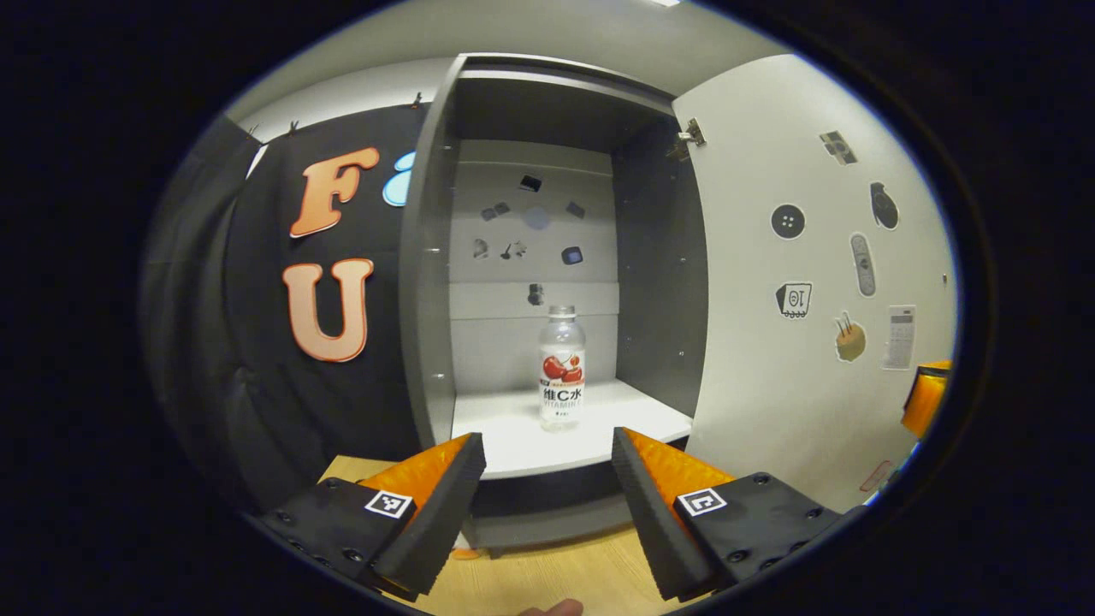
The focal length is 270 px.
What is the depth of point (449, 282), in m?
0.50
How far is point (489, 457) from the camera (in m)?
0.28
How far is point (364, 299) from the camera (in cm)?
61.3
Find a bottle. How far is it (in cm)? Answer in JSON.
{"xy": [560, 379], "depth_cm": 34.7}
